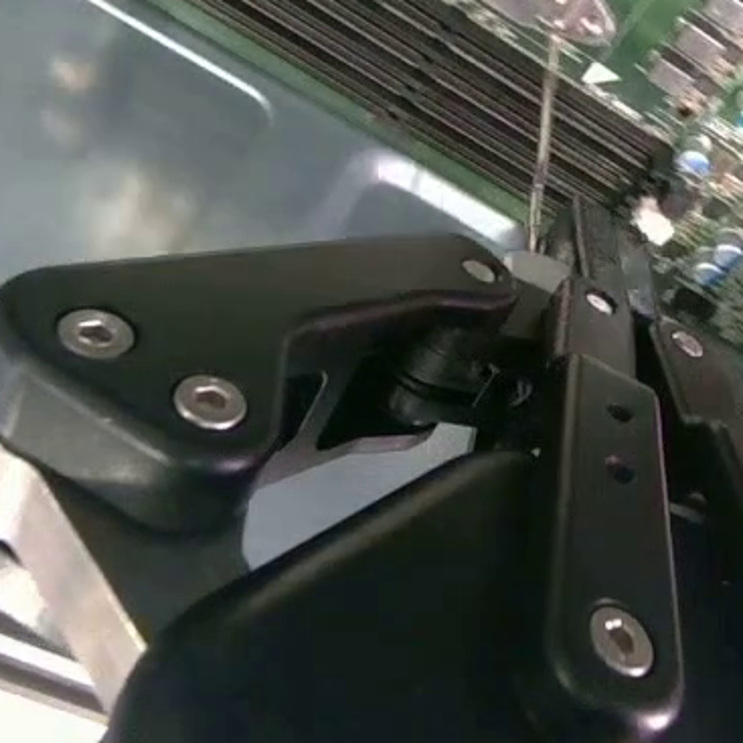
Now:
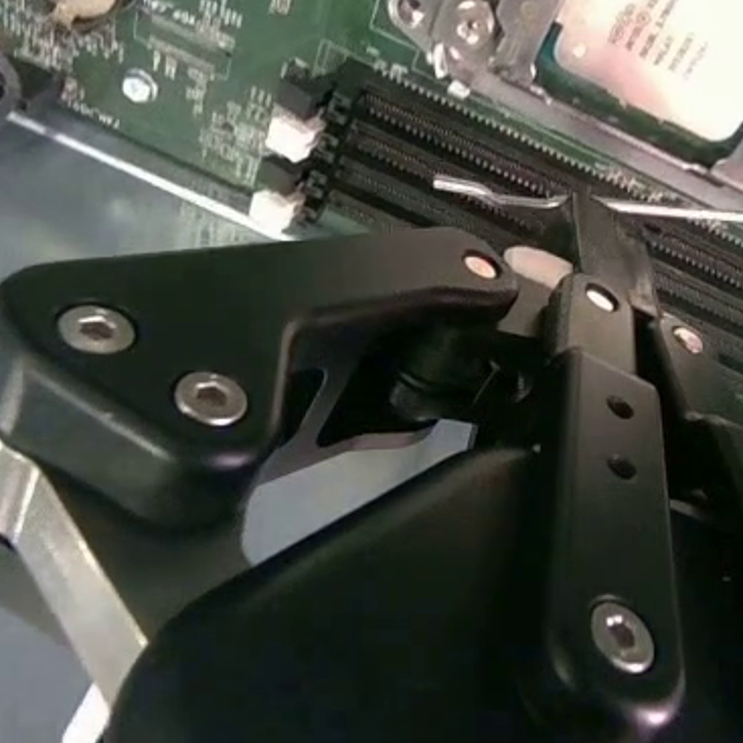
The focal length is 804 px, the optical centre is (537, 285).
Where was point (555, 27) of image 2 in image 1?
out of view
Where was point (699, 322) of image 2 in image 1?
[491, 130]
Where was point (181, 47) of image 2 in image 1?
out of view
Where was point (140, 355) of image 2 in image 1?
on the gripper
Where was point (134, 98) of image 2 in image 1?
out of view
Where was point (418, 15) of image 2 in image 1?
out of view
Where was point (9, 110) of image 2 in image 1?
out of view
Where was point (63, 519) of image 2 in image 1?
on the gripper
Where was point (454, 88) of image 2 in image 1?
out of view
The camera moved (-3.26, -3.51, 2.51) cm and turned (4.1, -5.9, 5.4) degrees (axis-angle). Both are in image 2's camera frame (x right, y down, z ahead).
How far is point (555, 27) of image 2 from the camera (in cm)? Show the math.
Match in image 1: out of view, so can't triangulate
Depth ≈ 14.9 cm
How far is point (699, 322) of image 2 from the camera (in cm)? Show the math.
Match in image 1: (491, 130)
Lens distortion: small
Without the rotation = (491, 130) rotated by (-4.1, 5.9, -5.4) degrees = (562, 190)
Shift in x = 562 - 699 = -137 px
Pixels from centre = 562 - 537 = 25 px
Depth = (focal length × move right - pixels from centre × move ahead) / shift = (804 × (-3.26) - 25 × 2.51) / (-137) = (-2621.04 - 62.75) / (-137) = -2683.79 / (-137) = 19.6 cm
